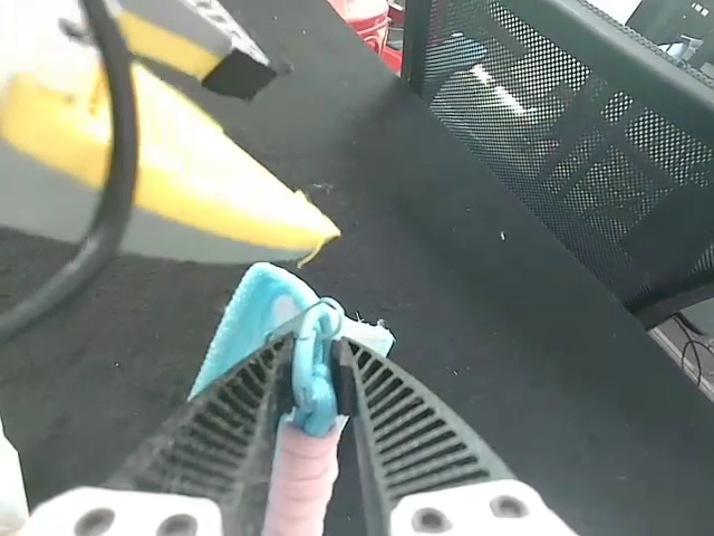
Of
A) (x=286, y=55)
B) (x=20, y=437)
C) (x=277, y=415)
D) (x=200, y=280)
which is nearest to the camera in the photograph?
(x=277, y=415)

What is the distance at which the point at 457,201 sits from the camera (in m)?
0.485

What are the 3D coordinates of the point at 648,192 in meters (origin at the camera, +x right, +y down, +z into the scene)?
(0.277, -0.063, 0.473)

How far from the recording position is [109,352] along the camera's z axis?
328 millimetres

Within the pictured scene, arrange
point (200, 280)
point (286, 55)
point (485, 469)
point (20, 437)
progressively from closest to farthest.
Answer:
point (485, 469) < point (20, 437) < point (200, 280) < point (286, 55)

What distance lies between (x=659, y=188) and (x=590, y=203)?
0.068 meters

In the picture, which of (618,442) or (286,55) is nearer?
(618,442)

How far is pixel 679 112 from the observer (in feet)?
1.343

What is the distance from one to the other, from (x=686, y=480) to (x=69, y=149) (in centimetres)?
46.9

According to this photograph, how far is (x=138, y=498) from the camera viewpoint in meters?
0.077

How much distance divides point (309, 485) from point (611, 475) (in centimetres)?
32.8

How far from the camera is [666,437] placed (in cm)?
40.3

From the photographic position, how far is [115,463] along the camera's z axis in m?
0.296

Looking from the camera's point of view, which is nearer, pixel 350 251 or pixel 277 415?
pixel 277 415

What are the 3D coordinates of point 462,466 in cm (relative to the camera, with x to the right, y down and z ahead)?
(1.9, 3.6, 8.8)

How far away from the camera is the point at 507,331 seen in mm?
418

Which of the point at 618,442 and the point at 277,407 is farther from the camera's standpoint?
the point at 618,442

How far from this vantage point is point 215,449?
93mm

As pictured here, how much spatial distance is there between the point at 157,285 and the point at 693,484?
0.429 metres

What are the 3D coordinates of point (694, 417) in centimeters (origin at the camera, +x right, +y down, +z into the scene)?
(28.6, 13.0, 42.1)

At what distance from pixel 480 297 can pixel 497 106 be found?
0.222 metres

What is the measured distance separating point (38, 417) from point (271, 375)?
25.6 cm

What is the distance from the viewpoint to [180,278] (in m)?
0.366
